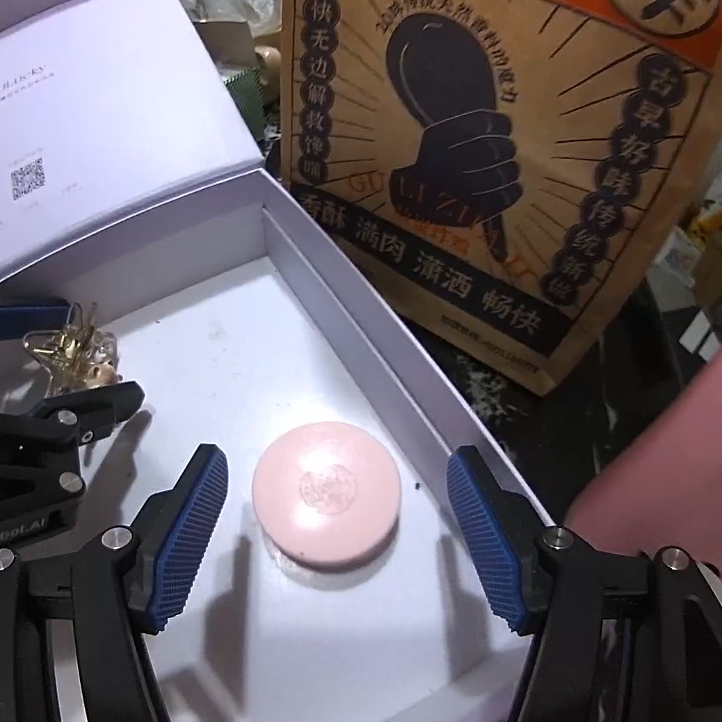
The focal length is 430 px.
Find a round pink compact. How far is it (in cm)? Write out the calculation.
Position in the image: (325, 483)
Edge pixels: (252, 495), (400, 495)
Apparent span = 400 - 252 = 148 px
True span: about 4.9 cm
Distance = focal length * true span / apparent span = 430 * 4.9 / 148 = 14.2 cm
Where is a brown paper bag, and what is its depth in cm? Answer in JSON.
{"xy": [522, 53], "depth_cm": 9.6}
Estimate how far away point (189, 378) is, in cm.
18.4
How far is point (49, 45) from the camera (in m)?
0.178
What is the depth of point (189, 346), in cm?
19.3
